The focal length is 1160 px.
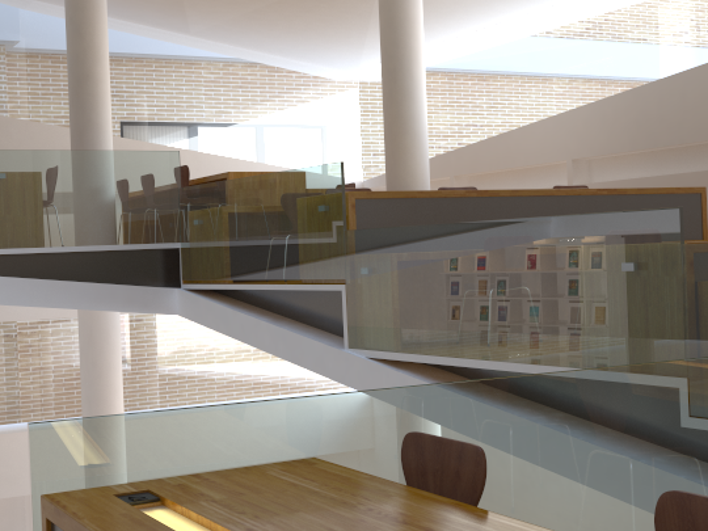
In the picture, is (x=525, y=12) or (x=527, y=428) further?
(x=525, y=12)

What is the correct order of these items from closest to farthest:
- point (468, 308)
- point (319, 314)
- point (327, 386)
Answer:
point (468, 308) → point (319, 314) → point (327, 386)

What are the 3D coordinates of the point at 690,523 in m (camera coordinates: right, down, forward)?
(0.63, 0.48, 2.17)

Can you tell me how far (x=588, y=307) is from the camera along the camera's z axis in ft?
18.7

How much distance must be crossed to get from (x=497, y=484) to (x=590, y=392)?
433 mm

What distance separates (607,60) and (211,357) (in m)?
6.40

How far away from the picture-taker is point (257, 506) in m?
2.66

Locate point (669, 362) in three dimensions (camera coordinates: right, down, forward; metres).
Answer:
(1.04, 0.32, 3.81)

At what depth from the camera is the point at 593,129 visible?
1138 cm

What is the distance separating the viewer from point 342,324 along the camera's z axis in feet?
26.5

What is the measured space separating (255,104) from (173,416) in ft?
40.3

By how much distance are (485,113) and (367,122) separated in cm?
280

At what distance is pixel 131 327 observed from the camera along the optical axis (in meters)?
14.4

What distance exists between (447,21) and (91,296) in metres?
5.47

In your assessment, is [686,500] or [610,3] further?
[610,3]

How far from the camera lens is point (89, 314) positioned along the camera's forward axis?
12.0 metres

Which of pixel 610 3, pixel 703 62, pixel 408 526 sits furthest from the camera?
pixel 610 3

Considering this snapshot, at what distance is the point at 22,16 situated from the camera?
45.2 ft

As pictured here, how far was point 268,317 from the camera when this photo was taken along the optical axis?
28.3 feet

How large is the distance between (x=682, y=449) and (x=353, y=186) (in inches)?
308

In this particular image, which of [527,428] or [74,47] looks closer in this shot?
[527,428]

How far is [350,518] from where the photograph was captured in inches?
98.5

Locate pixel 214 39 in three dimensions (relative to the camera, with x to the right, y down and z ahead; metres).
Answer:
(-1.77, -2.87, 14.81)
